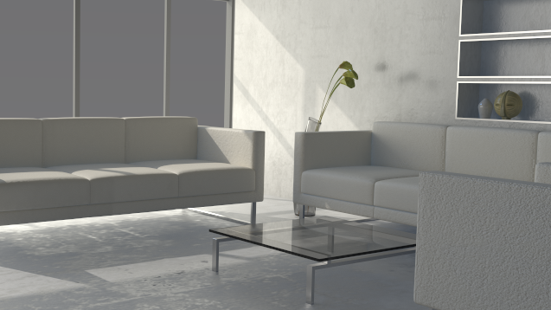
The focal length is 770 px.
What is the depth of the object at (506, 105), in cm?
454.1
